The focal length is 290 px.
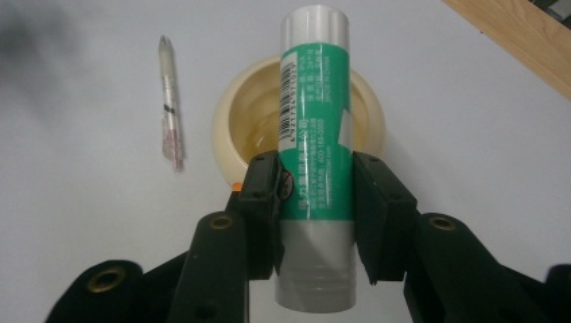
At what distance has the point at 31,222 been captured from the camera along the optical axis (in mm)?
249

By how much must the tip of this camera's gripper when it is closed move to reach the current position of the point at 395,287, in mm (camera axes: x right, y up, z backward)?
(76, -88, -110)

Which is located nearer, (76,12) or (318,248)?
(318,248)

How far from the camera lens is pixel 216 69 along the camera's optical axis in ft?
0.959

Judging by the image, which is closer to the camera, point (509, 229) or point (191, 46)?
point (509, 229)

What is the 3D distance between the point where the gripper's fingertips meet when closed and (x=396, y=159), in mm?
169

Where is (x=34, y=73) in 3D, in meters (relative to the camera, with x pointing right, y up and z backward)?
(-0.259, 0.092, -0.301)

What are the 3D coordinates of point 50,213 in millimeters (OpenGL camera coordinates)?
(-203, -44, -251)

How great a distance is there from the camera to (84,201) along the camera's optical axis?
253mm

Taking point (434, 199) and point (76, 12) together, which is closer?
point (434, 199)

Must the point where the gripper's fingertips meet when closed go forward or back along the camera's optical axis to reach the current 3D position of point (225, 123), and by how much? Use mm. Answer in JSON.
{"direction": "forward", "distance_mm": 52}

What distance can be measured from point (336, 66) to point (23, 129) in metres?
0.324

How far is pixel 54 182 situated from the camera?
260 mm

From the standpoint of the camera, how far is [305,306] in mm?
88

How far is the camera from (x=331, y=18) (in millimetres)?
102

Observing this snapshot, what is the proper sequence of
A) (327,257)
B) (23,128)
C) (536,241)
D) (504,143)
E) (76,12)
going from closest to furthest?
(327,257), (536,241), (504,143), (23,128), (76,12)

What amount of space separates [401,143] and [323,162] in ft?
0.628

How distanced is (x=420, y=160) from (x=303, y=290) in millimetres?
205

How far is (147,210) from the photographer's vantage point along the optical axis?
0.248 meters

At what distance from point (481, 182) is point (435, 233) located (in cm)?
22.2

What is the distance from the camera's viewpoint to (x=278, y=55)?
17.6 centimetres

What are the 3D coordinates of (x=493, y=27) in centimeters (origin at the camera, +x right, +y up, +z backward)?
(23.2, 15.0, -32.2)

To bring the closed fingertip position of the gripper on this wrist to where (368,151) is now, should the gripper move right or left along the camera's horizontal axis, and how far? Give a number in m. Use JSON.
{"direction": "right", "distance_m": 0.036}

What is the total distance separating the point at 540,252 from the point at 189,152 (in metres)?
0.300

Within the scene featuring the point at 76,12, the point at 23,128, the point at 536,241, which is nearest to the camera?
the point at 536,241

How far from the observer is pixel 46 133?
27.7cm

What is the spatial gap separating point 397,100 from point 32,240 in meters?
0.343
